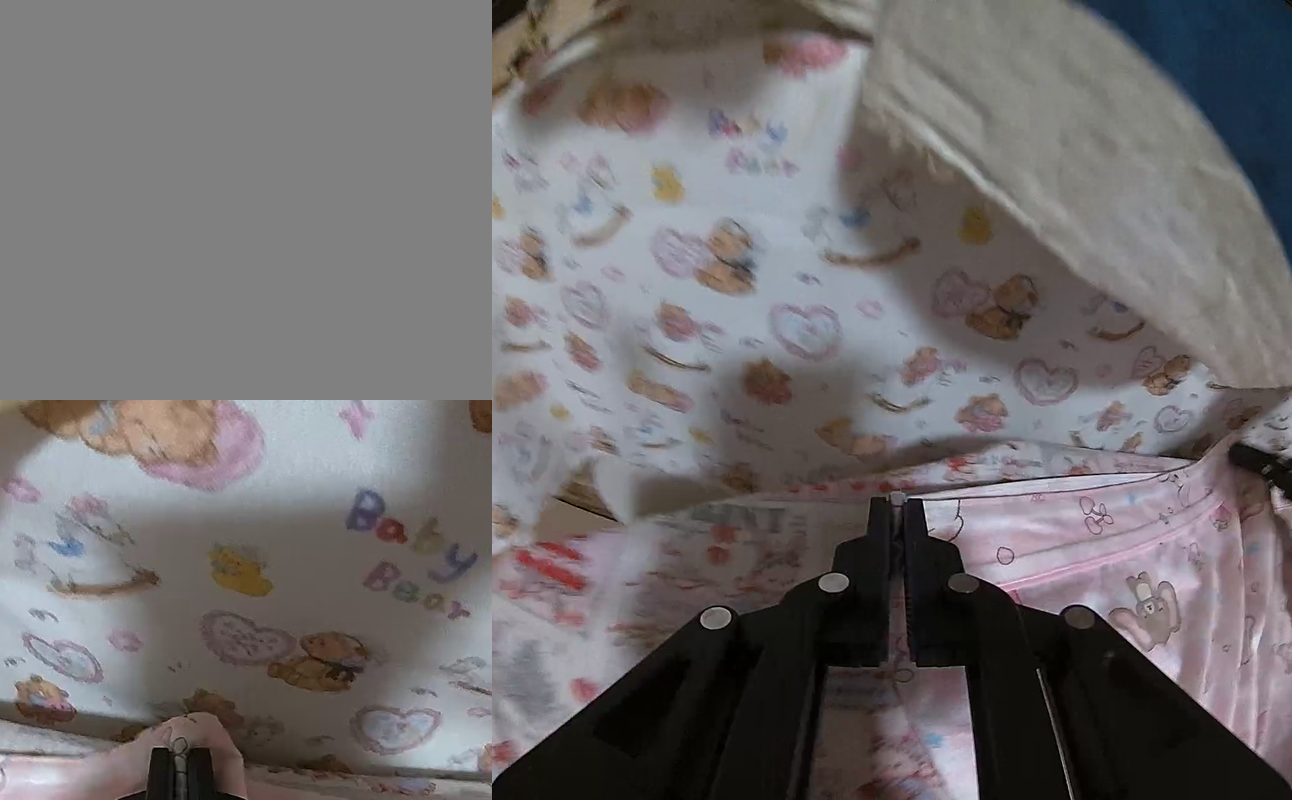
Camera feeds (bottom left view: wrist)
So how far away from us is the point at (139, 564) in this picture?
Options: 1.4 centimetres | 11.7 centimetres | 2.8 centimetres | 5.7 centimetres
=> 11.7 centimetres
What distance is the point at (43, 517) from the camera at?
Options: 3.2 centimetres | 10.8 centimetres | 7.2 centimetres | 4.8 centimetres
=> 10.8 centimetres
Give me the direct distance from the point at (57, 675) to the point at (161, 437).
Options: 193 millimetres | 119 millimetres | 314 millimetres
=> 119 millimetres
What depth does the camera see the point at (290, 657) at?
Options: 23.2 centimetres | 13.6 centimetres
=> 13.6 centimetres
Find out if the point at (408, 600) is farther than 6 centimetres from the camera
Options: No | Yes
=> Yes
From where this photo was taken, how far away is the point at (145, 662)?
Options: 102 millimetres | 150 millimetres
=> 150 millimetres
